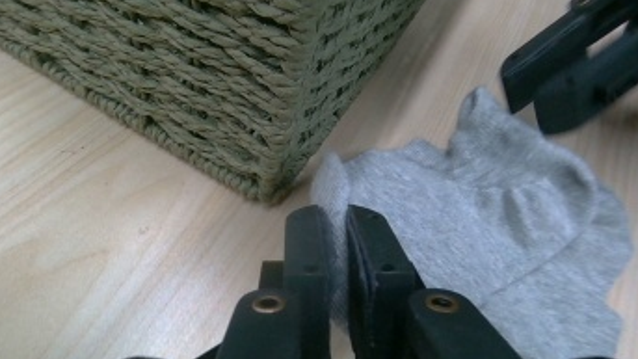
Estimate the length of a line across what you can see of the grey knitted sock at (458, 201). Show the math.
Real span: about 11.7 cm
Opposite edges: (364, 155), (612, 278)
Span in pixels = sqrt((612 - 364)^2 + (278 - 155)^2) = 277 px
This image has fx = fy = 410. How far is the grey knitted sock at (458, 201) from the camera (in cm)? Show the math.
Depth = focal length * real span / span in pixels = 410 * 11.7 / 277 = 17.3 cm
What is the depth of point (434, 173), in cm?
17.9
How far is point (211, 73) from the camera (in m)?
0.123
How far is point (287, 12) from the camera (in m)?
0.094
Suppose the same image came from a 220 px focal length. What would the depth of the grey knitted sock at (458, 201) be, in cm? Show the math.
Depth = focal length * real span / span in pixels = 220 * 11.7 / 277 = 9.3 cm
